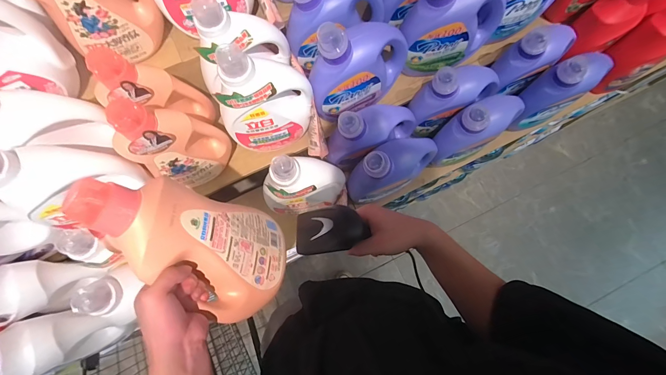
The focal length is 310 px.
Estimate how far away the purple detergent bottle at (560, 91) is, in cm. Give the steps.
Edges: (507, 130), (610, 57)
True size ≈ 33.3 cm
Apparent size = √((610 − 507)² + (130 − 57)²) = 126 px
Distance = focal length × true size / apparent size = 310 × 33.3 / 126 = 81.9 cm
